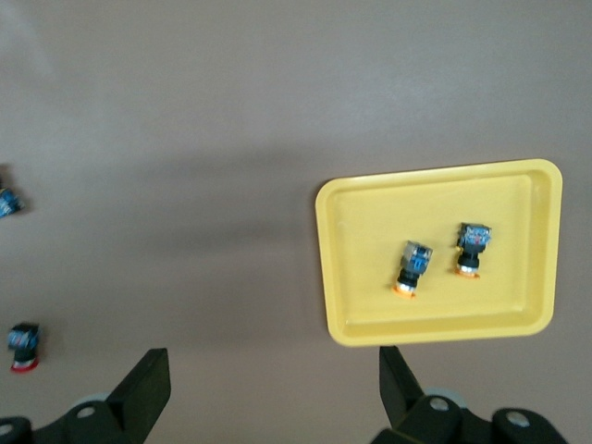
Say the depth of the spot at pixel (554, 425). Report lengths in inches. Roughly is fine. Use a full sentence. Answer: Seen from the camera, the spot at pixel (554, 425) lies at a depth of 24 inches.
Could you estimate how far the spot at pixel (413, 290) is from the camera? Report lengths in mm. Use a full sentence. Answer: The spot at pixel (413, 290) appears at a camera distance of 524 millimetres.
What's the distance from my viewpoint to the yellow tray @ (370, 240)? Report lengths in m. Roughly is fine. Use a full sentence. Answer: The yellow tray @ (370, 240) appears at a camera distance of 0.55 metres.
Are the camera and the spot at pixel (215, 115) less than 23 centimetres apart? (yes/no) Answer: No
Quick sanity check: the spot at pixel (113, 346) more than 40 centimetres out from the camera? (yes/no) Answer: Yes
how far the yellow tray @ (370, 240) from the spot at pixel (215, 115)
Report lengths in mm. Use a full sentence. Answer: A string stretched from the yellow tray @ (370, 240) to the spot at pixel (215, 115) would measure 295 millimetres.
